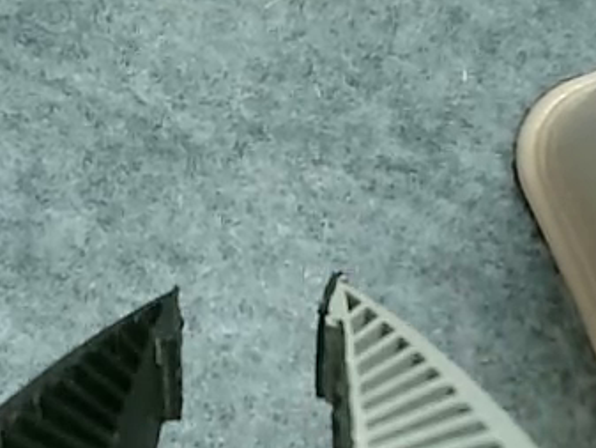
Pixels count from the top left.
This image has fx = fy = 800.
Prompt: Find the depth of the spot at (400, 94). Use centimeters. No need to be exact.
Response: Looks like 17 centimeters.

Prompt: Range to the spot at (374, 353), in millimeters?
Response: Somewhere near 109 millimeters.

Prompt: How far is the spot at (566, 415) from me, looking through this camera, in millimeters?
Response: I'd estimate 171 millimeters.

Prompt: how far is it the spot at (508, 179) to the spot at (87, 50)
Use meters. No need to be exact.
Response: ~0.09 meters

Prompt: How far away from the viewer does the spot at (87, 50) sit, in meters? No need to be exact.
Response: 0.17 meters, roughly.

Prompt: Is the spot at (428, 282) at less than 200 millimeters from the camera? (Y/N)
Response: Y

